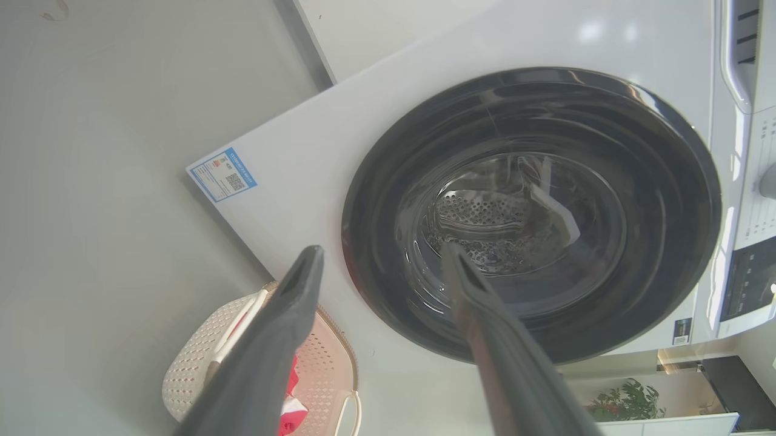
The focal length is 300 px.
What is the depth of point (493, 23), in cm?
29.4
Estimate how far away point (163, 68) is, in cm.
52.7
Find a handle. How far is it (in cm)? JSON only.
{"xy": [354, 394], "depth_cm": 56.0}
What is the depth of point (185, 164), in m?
0.527
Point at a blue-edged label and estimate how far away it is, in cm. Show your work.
Pixel: (222, 174)
Edge pixels: (212, 158), (233, 195)
Size in the image = √((233 - 212)² + (195 - 158)²) = 43 px
True size ≈ 6.7 cm
Depth = focal length · true size / size in the image = 300 · 6.7 / 43 = 46.7 cm
